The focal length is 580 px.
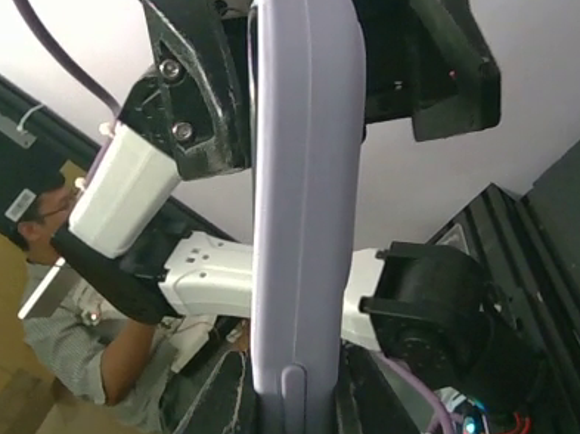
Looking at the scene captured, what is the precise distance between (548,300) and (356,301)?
0.197m

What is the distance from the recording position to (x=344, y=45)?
6.8cm

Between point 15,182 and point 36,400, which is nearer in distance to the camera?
point 15,182

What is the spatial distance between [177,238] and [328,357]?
46.1 cm

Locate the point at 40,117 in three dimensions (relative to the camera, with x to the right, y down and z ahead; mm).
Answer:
(-323, -129, 732)

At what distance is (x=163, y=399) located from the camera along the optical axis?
156.3 centimetres

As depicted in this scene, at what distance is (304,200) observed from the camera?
71mm

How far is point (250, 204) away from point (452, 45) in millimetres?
635

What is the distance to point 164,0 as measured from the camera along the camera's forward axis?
0.175 m

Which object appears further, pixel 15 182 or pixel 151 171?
pixel 15 182

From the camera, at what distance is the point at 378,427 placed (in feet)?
0.221

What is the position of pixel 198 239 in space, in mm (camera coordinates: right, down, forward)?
(-82, 20, 516)

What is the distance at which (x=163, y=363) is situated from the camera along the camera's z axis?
1543mm

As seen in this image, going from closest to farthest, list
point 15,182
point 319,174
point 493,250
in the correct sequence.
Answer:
point 319,174, point 493,250, point 15,182

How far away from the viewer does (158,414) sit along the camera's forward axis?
159.3 centimetres

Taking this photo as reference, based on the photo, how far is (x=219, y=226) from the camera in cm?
81.2

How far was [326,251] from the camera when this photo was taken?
73 millimetres

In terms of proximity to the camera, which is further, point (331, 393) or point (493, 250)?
point (493, 250)

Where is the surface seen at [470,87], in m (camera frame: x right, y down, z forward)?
(0.047, -0.034, 0.149)

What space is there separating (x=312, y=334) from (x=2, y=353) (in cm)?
389.3

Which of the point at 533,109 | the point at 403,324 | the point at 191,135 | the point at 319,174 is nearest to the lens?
the point at 319,174

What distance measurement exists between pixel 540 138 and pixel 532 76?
3.22 inches
